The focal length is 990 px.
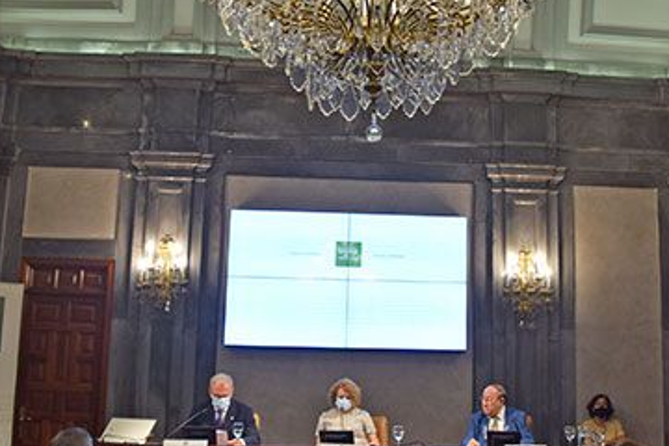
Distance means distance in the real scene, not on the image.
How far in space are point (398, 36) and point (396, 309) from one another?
3.45 m

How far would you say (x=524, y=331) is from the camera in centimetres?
831

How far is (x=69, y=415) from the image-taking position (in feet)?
27.5

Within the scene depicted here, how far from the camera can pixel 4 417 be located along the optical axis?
7.79 metres

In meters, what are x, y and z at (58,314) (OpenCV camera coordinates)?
(-2.29, 0.77, 8.52)

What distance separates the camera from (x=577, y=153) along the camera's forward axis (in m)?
8.74

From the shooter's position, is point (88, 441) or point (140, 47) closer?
point (88, 441)

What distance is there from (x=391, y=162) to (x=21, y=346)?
3.44 meters

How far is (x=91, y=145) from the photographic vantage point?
8.69 metres

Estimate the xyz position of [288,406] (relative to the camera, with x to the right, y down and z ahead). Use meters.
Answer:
(-0.37, 1.51, 8.28)

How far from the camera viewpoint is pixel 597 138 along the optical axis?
879 centimetres

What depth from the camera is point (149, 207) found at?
8.51 metres

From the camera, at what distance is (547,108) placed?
8732 mm

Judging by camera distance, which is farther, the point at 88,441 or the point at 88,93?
the point at 88,93

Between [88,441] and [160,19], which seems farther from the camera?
[160,19]

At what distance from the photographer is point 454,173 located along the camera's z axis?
28.4ft

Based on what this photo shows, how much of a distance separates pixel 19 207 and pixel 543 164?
4.50 m

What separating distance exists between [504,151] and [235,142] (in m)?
2.35

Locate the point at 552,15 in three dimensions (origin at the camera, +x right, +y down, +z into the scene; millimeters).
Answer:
(1980, -1884, 8865)

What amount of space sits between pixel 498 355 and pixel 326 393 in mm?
1480

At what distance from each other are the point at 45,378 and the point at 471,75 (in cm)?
440
